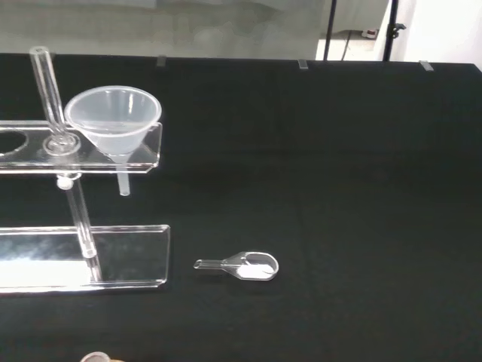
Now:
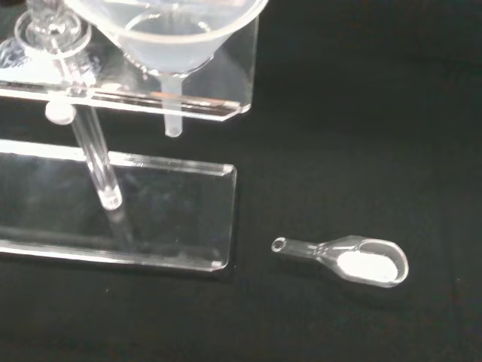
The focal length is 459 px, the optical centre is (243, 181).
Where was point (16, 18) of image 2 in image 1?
[44, 139]
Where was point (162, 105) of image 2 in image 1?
[116, 169]
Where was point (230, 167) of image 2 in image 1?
[166, 226]
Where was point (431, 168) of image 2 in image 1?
[295, 214]
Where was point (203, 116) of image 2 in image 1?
[137, 171]
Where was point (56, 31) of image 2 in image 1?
[63, 144]
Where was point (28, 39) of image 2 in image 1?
[50, 148]
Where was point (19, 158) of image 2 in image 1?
[27, 236]
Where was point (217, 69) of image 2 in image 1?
[142, 151]
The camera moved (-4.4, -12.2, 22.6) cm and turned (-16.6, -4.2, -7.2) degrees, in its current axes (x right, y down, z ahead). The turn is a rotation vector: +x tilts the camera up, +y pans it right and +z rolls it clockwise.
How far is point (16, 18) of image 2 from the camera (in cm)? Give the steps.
In image 1: (44, 139)
Lens distortion: small
Without the rotation = (44, 139) rotated by (16.6, 4.2, 7.2) degrees = (85, -24)
Parallax in x = 85 - 16 = 69 px
Pixels from centre = 85 - 243 = -158 px
Depth = (focal length * move right - pixels from centre * move ahead) / parallax = (459 * (-4.4) - (-158) * 22.6) / 69 = (-2019.6 - (-3570.8)) / 69 = 1551.2 / 69 = 22.5 cm
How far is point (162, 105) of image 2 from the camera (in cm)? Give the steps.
In image 1: (116, 169)
Lens distortion: small
Without the rotation = (116, 169) rotated by (16.6, 4.2, 7.2) degrees = (157, 18)
Parallax in y = 18 - 105 = -87 px
Pixels from centre = 18 - 181 = -163 px
Depth = (focal length * move down - pixels from centre * move ahead) / parallax = (459 * (-12.2) - (-163) * 22.6) / (-87) = (-5599.8 - (-3683.8)) / (-87) = -1916 / (-87) = 22.0 cm
